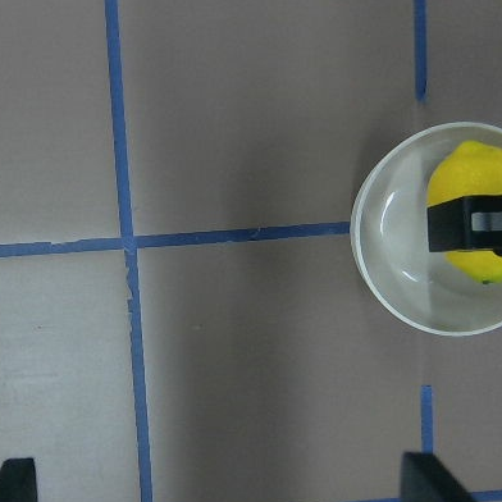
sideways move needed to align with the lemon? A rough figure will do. right 194 mm
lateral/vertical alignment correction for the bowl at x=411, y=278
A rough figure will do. right 186 mm, up 3 mm
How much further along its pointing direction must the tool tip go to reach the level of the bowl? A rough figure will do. approx. 326 mm
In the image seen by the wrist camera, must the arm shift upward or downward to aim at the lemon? up
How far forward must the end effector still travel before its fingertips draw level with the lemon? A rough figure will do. approx. 243 mm
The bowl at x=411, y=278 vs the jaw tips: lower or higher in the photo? higher
